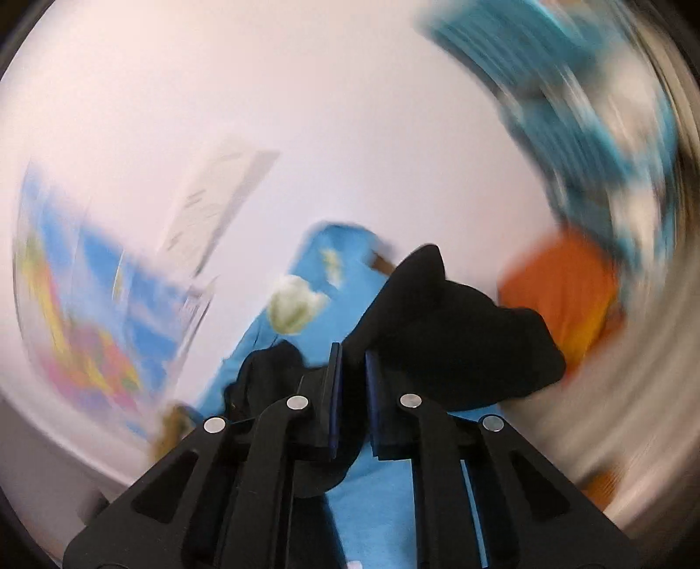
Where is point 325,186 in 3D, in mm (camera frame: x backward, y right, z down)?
(-412, -42, -157)

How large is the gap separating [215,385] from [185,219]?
385mm

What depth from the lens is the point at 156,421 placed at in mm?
588

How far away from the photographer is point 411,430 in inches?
2.71

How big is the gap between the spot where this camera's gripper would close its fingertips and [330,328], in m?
0.215

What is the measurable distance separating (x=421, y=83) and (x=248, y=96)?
11.13 inches

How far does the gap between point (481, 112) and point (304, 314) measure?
0.503 meters

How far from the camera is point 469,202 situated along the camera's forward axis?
47.3cm

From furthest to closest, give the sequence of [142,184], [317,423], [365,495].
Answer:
[142,184] → [365,495] → [317,423]

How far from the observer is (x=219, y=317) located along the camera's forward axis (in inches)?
18.84

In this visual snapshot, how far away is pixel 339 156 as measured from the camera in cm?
39.3

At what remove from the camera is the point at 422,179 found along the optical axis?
435mm

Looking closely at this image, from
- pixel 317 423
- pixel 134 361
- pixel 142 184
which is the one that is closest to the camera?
pixel 317 423

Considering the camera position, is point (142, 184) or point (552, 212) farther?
point (552, 212)

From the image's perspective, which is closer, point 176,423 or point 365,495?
point 365,495

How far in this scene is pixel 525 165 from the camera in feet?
1.488

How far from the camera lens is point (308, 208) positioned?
1.388ft

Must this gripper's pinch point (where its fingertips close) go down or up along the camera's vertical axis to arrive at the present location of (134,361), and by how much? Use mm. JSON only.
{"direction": "down", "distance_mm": 150}

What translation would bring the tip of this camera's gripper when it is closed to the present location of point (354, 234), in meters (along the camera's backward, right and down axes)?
(-0.285, 0.004, -0.113)

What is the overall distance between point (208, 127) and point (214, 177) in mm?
85

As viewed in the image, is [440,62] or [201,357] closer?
[440,62]

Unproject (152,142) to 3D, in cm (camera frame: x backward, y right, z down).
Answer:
(-30.9, -32.8, -23.4)

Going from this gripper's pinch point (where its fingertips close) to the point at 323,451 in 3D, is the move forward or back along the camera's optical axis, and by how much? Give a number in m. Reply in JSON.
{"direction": "back", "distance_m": 0.063}

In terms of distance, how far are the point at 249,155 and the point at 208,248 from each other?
17.1 cm

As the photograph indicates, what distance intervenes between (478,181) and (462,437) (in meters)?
0.507

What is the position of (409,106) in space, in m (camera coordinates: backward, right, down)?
(-0.369, 0.096, -0.296)

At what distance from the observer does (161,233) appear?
37.6 cm
